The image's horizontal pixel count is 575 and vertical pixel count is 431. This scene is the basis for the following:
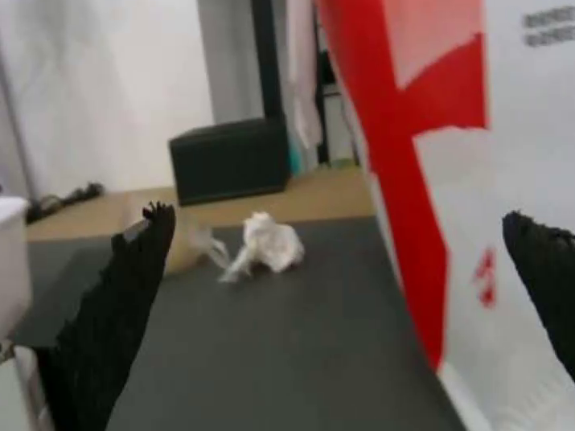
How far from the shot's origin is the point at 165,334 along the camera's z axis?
1.287 ft

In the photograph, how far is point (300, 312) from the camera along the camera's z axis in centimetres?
36.3

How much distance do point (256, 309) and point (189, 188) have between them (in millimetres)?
387

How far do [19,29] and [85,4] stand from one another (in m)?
0.19

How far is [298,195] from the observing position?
0.71 metres

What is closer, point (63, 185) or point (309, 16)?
point (309, 16)

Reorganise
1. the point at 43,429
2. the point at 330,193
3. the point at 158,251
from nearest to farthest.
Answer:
the point at 43,429 < the point at 158,251 < the point at 330,193

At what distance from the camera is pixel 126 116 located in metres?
0.92

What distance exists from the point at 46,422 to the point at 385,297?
311 millimetres

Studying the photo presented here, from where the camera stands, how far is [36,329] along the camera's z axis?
78 millimetres

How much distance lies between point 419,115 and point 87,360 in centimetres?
16.9

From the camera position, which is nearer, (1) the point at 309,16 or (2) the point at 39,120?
(1) the point at 309,16

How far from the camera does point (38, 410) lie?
0.233 ft

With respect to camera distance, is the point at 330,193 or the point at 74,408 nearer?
the point at 74,408

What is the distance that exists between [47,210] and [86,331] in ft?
3.06

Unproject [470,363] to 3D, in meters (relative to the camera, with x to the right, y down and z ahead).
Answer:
(0.095, 0.058, 0.198)

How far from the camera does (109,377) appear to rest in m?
0.09

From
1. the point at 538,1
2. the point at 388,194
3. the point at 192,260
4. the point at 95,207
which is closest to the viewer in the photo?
the point at 538,1

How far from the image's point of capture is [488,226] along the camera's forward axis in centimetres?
18.4

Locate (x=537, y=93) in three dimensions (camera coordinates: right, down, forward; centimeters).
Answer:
(11.4, -4.2, 17.3)

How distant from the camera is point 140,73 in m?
0.88

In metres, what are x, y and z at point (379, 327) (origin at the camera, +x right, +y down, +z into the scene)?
(0.075, 0.069, 0.317)

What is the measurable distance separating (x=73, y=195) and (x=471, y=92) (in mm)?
941
